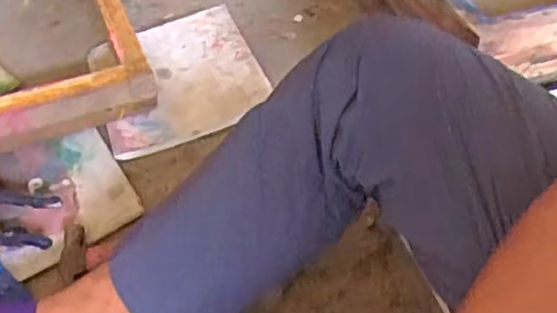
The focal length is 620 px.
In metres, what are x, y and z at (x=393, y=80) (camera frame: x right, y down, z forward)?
(0.095, -0.065, 0.522)

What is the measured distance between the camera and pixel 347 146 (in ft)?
1.732

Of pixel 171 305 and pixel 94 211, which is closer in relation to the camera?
pixel 171 305

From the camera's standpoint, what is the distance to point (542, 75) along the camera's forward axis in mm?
822

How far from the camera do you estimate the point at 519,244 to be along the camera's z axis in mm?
424

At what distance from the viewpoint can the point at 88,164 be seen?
2.527 feet

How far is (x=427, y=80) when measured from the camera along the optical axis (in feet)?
1.689

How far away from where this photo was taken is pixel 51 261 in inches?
27.30

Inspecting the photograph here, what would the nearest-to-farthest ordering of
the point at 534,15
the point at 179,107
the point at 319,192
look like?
1. the point at 319,192
2. the point at 534,15
3. the point at 179,107

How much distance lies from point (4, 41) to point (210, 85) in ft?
1.202

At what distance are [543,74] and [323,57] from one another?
0.408 m

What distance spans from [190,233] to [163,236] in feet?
0.086

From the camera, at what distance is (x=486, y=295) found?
43.4 cm

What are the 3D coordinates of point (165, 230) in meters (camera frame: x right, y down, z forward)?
(-0.103, 0.065, 0.569)

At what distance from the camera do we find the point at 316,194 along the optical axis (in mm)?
538

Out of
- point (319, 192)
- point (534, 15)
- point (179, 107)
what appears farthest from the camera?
point (179, 107)

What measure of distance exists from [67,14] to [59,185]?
1.055 feet

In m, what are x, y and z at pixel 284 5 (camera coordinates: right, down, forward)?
(0.008, -0.245, 0.981)

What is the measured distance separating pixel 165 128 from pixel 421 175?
399 millimetres

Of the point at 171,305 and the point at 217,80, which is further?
the point at 217,80

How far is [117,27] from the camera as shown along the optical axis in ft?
2.604

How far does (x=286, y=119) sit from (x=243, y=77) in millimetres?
322
